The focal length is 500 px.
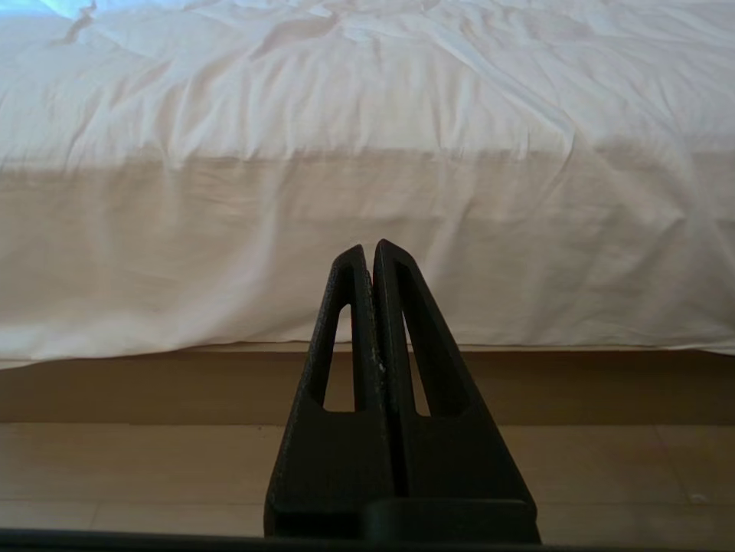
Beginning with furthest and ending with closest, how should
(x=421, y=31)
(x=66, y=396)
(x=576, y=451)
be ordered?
(x=576, y=451) > (x=66, y=396) > (x=421, y=31)

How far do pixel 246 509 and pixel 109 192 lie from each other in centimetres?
53.1

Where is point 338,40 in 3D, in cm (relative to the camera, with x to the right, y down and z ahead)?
(-3.1, -24.5, 52.3)

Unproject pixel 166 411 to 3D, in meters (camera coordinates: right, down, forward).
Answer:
(-0.332, 0.224, 0.800)

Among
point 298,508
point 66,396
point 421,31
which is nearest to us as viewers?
point 298,508

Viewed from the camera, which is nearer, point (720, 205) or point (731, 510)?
point (720, 205)

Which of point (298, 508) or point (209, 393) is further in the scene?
point (209, 393)

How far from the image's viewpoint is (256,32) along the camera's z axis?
1.761 ft

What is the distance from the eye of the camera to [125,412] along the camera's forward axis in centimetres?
80.1

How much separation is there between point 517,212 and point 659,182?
119 millimetres

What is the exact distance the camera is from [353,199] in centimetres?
44.5

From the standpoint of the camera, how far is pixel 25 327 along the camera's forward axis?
20.50 inches

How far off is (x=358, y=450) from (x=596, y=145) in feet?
1.408

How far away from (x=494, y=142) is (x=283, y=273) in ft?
0.720

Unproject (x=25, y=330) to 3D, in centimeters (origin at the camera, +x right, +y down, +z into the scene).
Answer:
(-37.7, 6.0, 52.1)

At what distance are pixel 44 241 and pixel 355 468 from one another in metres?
0.495

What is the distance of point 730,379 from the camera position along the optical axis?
780mm

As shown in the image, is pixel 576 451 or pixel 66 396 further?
pixel 576 451

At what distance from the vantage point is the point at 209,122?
42.9 cm

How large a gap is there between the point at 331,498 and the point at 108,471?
855 mm

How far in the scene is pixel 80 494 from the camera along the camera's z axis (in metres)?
0.739

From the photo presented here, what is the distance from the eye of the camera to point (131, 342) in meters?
0.518

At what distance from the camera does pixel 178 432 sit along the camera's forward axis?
32.20 inches
